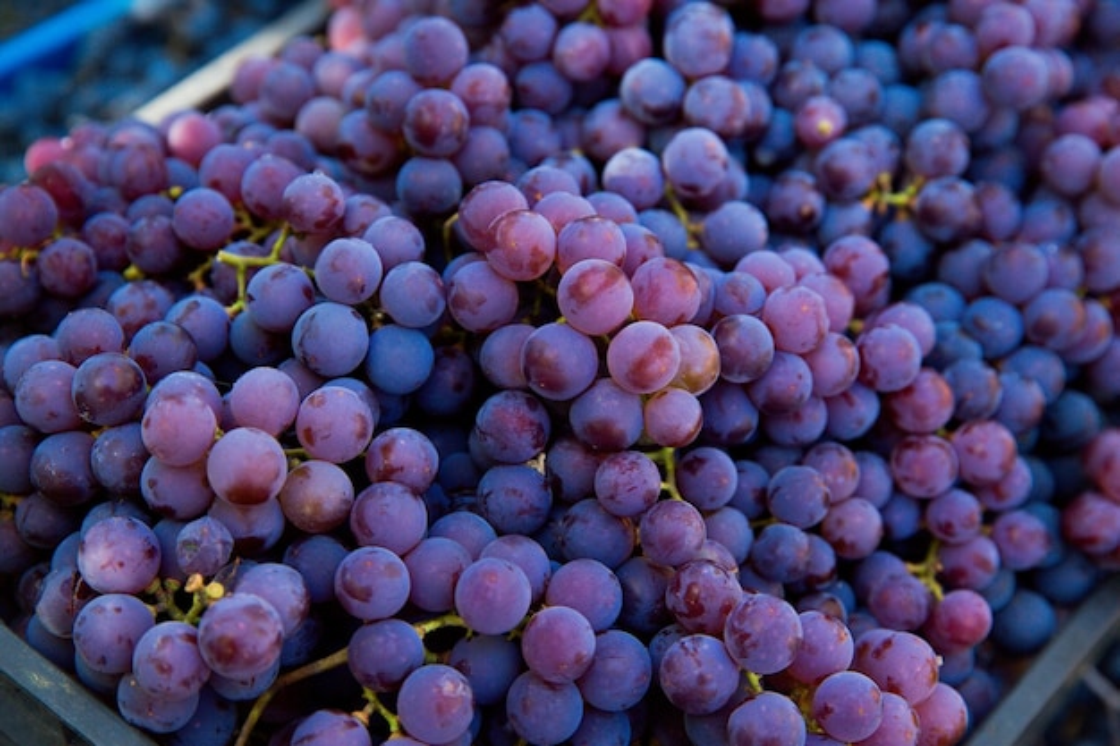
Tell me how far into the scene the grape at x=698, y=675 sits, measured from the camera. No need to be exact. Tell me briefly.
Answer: Approximately 15 in.
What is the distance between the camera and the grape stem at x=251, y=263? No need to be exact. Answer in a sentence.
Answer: It's about 17 in away.
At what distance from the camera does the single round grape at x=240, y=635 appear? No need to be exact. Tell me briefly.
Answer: Close to 14 in.
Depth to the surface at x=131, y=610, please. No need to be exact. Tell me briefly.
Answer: Depth: 15 in.
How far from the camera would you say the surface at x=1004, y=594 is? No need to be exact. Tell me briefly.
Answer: Close to 19 in.
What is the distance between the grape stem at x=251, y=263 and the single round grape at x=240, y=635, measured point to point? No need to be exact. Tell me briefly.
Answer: Close to 5 in.
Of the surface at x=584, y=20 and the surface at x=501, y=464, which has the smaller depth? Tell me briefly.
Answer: The surface at x=501, y=464, it seems.
